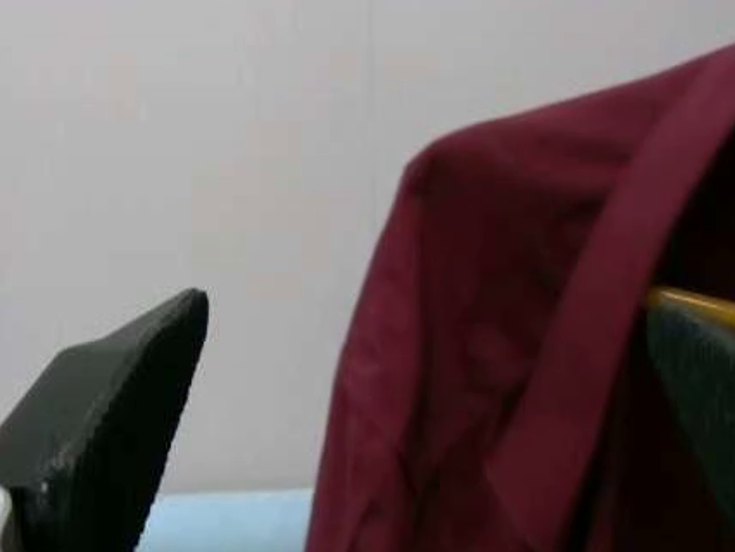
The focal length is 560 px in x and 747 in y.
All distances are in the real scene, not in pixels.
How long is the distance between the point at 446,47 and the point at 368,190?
179 millimetres

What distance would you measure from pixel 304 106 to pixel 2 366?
44.8 cm

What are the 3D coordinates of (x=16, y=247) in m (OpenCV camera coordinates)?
(-0.431, -0.026, 0.698)

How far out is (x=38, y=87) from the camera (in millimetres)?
705

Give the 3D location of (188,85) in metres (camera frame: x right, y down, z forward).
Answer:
(-0.228, -0.181, 0.731)

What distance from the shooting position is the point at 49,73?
2.318ft

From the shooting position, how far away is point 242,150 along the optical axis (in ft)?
2.434

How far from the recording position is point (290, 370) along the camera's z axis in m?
0.765

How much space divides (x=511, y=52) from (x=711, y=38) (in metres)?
0.296

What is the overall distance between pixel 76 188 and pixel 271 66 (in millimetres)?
270

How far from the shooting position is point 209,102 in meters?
0.735

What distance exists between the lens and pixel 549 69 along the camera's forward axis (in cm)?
78.1

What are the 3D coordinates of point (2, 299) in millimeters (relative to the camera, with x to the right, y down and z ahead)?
(-448, 22, 695)

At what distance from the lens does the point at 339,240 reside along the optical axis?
76.7 centimetres

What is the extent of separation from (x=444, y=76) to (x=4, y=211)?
22.50 inches

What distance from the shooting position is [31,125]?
27.69 inches

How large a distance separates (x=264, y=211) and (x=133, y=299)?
18.6 cm

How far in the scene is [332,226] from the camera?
2.508ft
